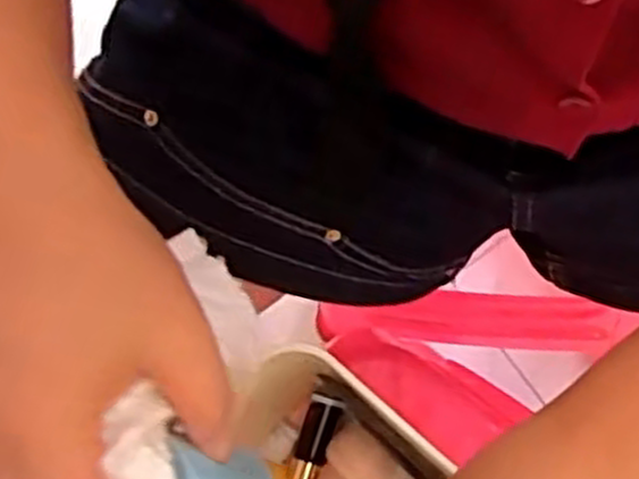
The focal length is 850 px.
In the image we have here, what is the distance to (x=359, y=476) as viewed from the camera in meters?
0.416

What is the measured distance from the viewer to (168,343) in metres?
0.294

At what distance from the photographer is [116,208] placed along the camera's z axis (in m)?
0.294

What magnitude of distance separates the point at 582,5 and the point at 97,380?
199 millimetres

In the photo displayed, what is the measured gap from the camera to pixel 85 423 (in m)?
0.274

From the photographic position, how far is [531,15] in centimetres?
28.7

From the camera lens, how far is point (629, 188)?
0.358 meters

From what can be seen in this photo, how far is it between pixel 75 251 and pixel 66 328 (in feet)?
0.079

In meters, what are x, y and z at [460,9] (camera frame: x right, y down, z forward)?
(0.049, -0.079, 0.292)

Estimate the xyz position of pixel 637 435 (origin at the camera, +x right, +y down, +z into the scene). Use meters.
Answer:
(0.096, 0.059, 0.244)

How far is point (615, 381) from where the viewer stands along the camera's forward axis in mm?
257

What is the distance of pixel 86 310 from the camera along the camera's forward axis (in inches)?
11.10

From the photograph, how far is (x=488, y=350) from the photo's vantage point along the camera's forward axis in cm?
88.9

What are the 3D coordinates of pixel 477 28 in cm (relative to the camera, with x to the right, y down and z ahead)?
(5.6, -7.3, 29.5)

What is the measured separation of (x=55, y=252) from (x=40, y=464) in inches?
2.50

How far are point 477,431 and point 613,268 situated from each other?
120 millimetres
